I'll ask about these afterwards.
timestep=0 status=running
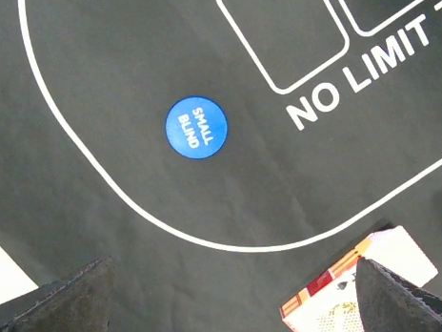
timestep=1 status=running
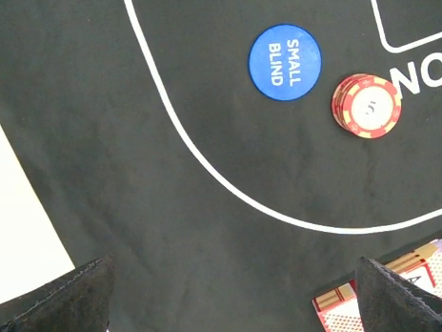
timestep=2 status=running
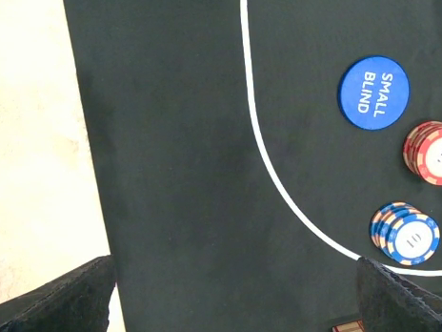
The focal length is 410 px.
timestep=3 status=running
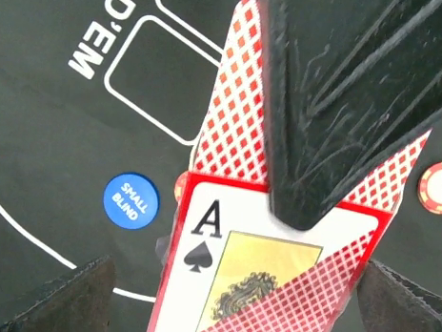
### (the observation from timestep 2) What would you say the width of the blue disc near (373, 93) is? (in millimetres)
49mm wide.

